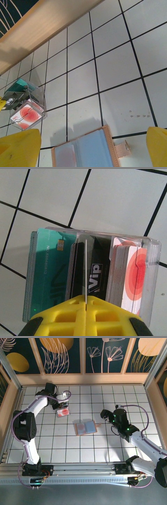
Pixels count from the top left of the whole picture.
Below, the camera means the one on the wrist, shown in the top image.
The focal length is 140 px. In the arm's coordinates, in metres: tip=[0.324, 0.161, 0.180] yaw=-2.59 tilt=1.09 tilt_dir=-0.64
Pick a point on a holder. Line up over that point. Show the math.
Holder: at (93, 144)
Going straight down, the gripper lands at: (155, 148)
Gap right in the picture: about -0.112 m
Gap up in the picture: about 0.013 m
Picture right, in the arm's axes = (cos(yaw), sin(yaw)) = (cos(-2.59), sin(-2.59)) = (-0.852, -0.524)
Picture up, in the arm's axes = (-sin(yaw), cos(yaw)) = (0.524, -0.852)
Move = gap right * picture right + gap up * picture up = -0.112 * (-0.852, -0.524) + 0.013 * (0.524, -0.852) = (0.102, 0.048) m
Goal = tip + move = (0.324, 0.161) + (0.102, 0.048) = (0.426, 0.209) m
Distance to move = sqrt(0.102^2 + 0.048^2) = 0.113 m
Lined up before the move (within 0.02 m)? 0.113 >= 0.02, so no
